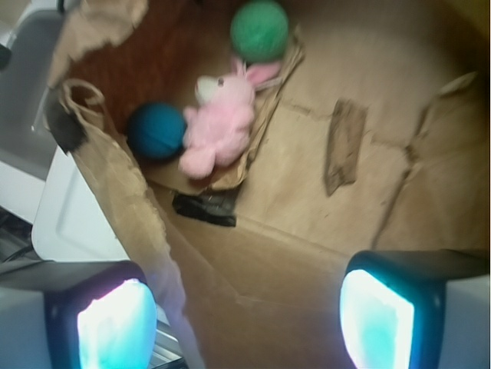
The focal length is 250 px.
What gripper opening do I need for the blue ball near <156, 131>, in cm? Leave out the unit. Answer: 3.8
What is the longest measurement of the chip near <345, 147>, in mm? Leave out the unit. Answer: 61
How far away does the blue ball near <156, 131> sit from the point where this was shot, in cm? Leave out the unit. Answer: 16.5
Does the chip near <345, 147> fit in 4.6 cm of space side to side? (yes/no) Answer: yes
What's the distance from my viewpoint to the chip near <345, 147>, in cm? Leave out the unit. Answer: 16.3
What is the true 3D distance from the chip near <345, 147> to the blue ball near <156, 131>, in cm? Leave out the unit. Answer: 12.4
